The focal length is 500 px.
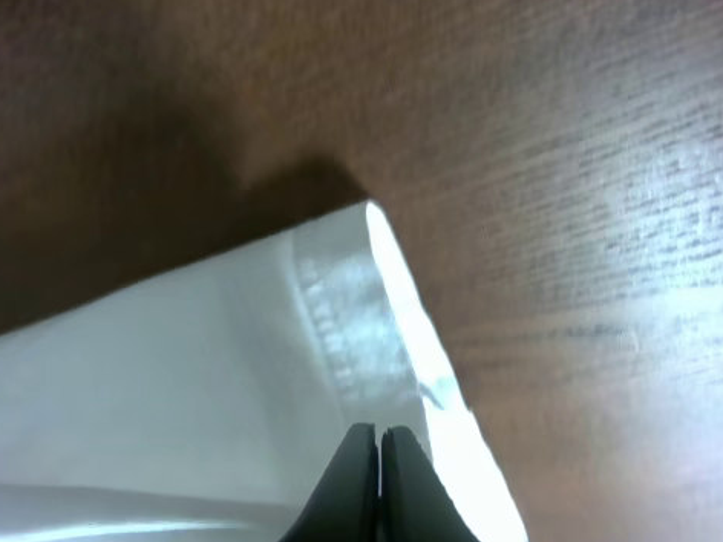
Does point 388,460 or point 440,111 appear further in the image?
point 440,111

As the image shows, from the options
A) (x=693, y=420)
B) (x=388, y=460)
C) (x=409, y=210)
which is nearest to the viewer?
(x=388, y=460)

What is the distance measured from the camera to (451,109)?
0.112 m

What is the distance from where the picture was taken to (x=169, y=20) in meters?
0.105

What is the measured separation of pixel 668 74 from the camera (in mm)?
104

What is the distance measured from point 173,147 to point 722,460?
220 millimetres

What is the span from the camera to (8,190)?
13.3cm

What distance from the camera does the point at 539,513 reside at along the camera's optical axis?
8.44 inches

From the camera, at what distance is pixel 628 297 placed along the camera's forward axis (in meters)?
0.141

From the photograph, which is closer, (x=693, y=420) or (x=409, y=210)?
(x=409, y=210)

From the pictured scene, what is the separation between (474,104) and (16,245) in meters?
0.131

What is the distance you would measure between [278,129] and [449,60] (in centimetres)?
4.2

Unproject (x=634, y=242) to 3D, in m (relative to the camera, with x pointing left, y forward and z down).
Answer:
(-0.073, 0.130, -0.008)

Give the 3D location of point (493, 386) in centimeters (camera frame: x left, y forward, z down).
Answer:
(-4.5, 16.7, 3.9)

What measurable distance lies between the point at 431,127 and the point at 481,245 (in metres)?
0.036

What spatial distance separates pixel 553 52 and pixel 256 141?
7.0 centimetres

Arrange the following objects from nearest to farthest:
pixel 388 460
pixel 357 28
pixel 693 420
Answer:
pixel 388 460
pixel 357 28
pixel 693 420

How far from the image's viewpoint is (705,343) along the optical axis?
15.0 cm

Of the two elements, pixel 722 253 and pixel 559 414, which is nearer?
pixel 722 253

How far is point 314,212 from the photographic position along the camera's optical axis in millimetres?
130

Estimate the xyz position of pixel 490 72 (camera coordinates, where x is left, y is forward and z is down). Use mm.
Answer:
(-28, 107, -43)

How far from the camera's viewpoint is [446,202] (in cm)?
12.6

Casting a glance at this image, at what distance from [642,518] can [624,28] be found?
0.679ft
